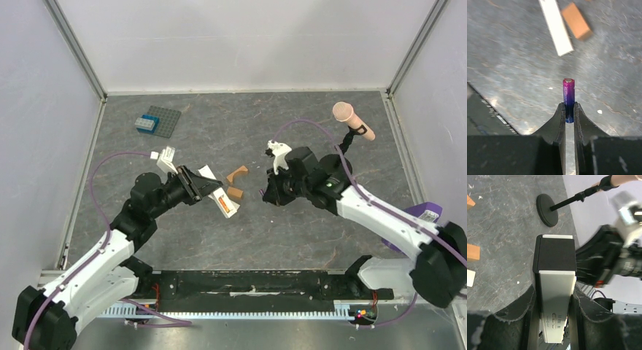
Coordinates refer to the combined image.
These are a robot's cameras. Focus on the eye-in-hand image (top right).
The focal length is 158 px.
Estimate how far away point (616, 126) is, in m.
0.26
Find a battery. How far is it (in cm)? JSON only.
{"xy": [568, 96], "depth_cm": 13.6}
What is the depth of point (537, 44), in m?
0.29
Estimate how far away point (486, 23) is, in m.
0.33
